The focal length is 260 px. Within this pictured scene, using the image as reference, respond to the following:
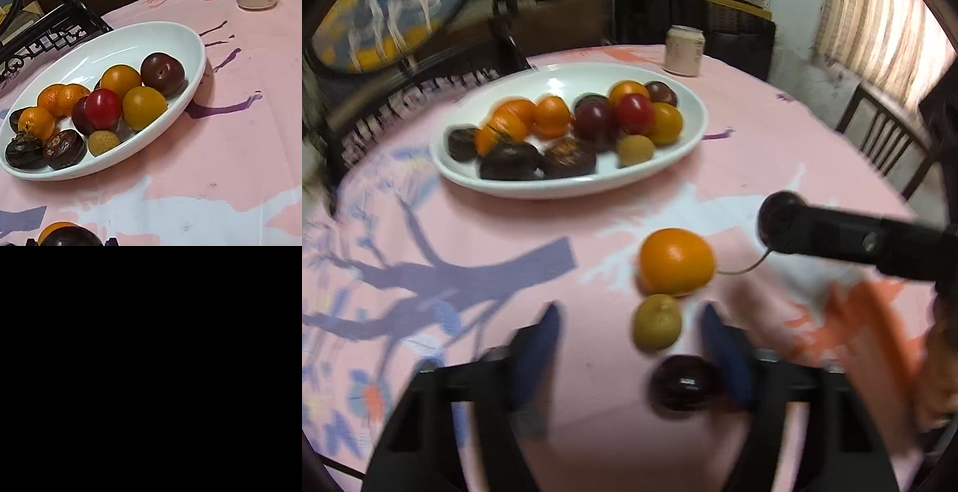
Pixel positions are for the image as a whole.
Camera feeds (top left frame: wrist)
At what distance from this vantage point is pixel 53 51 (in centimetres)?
53.2

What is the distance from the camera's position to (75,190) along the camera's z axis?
21.1 cm

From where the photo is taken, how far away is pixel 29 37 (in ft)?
1.471

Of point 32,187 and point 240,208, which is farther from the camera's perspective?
point 32,187

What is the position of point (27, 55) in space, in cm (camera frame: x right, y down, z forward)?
(-23.3, -14.3, 46.6)

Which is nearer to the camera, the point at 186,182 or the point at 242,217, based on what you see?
the point at 242,217

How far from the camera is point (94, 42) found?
1.211 ft

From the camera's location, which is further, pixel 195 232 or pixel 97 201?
pixel 97 201

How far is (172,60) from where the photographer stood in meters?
0.228

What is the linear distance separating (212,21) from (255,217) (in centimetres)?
28.6

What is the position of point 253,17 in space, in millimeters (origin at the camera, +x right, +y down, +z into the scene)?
(147, -146, 318)

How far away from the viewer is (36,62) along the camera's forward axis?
534 millimetres

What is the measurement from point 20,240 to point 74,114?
4.93 inches

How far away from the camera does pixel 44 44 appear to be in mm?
471

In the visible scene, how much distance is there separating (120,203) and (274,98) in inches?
5.99

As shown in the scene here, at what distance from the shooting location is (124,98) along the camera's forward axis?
0.211m

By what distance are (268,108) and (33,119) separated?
8.69 inches
